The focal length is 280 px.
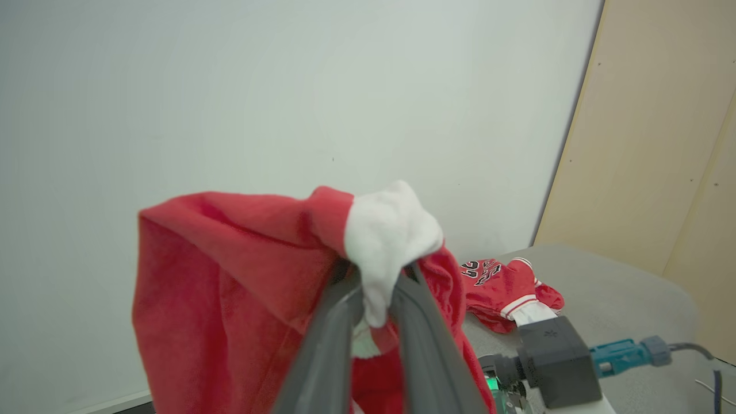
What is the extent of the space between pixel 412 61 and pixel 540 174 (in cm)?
102.9

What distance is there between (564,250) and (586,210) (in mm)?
580

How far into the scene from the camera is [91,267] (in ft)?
1.50

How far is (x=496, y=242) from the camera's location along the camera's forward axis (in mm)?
1300

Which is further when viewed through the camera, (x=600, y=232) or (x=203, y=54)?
(x=600, y=232)

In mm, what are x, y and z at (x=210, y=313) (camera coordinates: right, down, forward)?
(-65, 48, 119)

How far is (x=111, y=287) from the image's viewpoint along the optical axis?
0.48 metres

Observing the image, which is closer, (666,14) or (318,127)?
(318,127)

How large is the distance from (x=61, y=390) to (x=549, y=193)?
6.122ft

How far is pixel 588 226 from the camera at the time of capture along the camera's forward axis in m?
1.30

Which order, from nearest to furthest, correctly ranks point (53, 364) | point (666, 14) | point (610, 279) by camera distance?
point (53, 364), point (610, 279), point (666, 14)

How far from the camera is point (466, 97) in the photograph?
2.963 ft

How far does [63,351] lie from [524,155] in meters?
1.52

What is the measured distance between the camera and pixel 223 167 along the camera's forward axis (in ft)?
1.77

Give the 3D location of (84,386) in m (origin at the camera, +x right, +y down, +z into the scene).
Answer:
(-0.514, 0.344, 0.490)

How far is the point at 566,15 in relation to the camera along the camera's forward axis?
3.707ft

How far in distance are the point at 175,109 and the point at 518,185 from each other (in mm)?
1299

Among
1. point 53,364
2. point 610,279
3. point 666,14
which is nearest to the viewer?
point 53,364

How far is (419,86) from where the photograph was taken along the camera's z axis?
780 millimetres

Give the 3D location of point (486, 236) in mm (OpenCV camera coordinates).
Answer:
(530, 162, 1225)

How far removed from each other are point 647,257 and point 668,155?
42.2cm

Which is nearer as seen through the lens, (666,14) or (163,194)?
(163,194)

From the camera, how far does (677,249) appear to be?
40.66 inches
